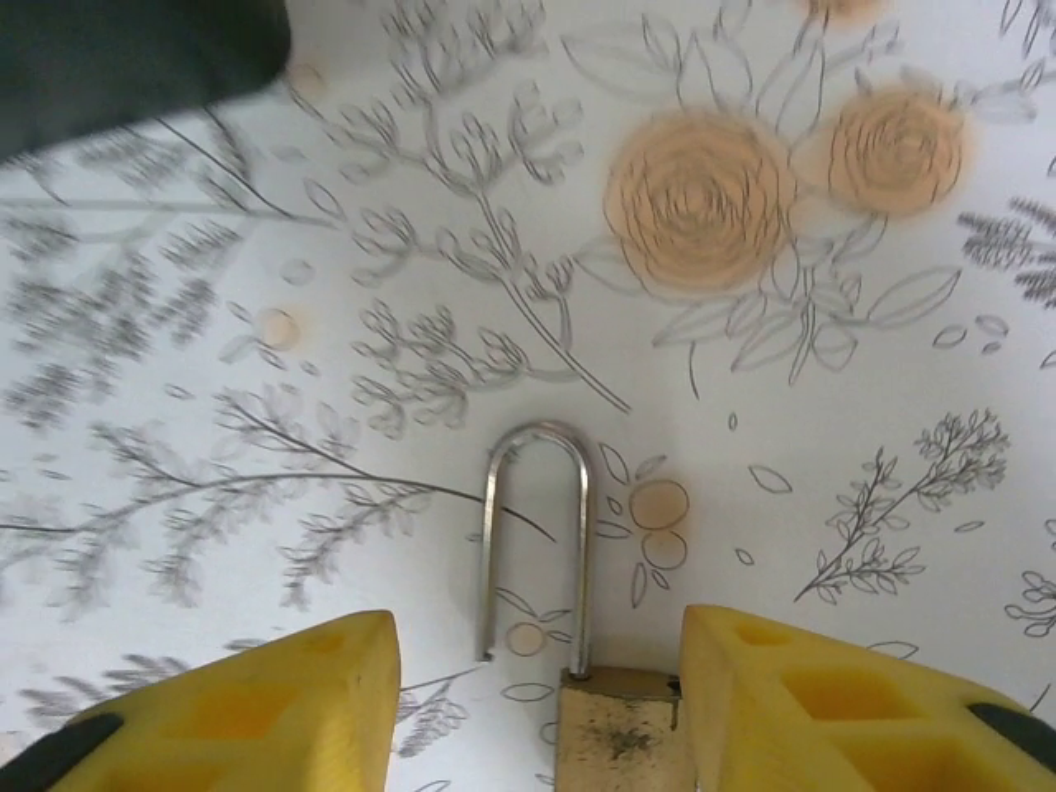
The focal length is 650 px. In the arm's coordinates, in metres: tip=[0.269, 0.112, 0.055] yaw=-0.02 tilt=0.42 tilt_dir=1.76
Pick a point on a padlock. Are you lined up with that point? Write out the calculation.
Padlock: pixel (619, 736)
Spot straight below the gripper: (558, 550)
Gap right in the picture ≈ 0.013 m
Gap up in the picture ≈ -0.037 m
Picture right, in the arm's axes = (cos(yaw), sin(yaw)) = (cos(-0.02), sin(-0.02)) = (1.000, -0.020)
Picture up, in the arm's axes = (-sin(yaw), cos(yaw)) = (0.020, 1.000)
Move = gap right * picture right + gap up * picture up = 0.013 * (1.000, -0.020) + (-0.037) * (0.020, 1.000) = (0.012, -0.037) m
Goal = tip + move = (0.269, 0.112) + (0.012, -0.037) = (0.281, 0.075) m
Length of the move = sqrt(0.012^2 + (-0.037)^2) = 0.039 m
Lined up (within 0.02 m)? 0.039 >= 0.02, so no
